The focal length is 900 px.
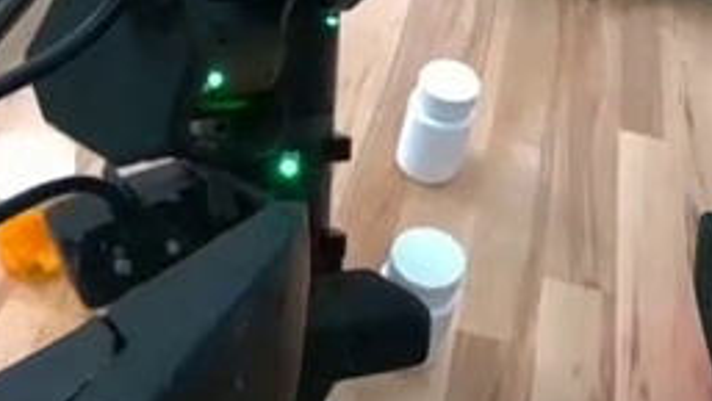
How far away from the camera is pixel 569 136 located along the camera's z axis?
1.967ft

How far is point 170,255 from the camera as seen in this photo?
34.4cm

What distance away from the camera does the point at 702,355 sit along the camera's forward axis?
1.628ft

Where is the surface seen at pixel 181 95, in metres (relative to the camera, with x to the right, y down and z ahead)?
(-0.054, -0.033, 0.282)

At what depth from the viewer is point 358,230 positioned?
52.3 cm

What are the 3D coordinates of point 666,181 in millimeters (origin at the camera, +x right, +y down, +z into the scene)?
(206, -13, 583)

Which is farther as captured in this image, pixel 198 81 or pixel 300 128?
pixel 300 128

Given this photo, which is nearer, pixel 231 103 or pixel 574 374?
pixel 231 103

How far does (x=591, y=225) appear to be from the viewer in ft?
1.798

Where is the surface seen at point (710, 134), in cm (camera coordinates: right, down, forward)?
(25.4, -4.7, 62.2)

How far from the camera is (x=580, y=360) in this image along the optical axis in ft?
1.587

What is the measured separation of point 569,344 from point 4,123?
34.8 centimetres

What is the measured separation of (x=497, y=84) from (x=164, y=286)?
1.839 ft

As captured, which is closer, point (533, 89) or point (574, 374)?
point (574, 374)

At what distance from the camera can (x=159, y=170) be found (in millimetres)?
354

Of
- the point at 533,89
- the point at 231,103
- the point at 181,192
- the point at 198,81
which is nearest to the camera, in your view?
the point at 198,81

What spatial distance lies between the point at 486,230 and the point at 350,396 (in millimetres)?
138

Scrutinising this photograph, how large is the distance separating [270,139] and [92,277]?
8.0 centimetres

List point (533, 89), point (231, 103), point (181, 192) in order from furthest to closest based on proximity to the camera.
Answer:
point (533, 89)
point (181, 192)
point (231, 103)

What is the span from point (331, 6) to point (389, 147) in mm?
242

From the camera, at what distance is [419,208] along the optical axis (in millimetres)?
539

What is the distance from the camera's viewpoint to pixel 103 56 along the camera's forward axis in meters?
0.289

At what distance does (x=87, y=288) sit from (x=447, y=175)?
26.6 cm
